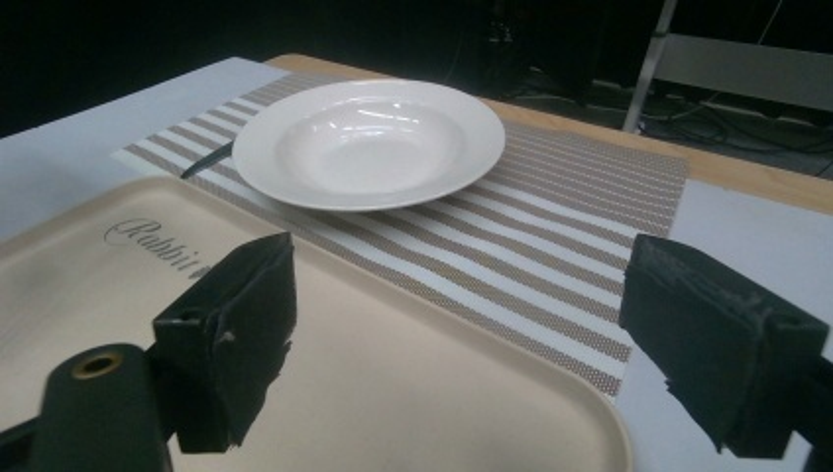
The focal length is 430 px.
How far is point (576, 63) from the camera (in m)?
1.627
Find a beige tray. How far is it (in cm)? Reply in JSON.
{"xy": [405, 394], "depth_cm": 20.6}
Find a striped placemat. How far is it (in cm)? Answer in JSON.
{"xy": [509, 250], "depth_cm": 28.4}
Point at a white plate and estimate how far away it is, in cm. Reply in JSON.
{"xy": [368, 144], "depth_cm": 38.2}
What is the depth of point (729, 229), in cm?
29.7
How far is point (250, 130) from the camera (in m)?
0.350
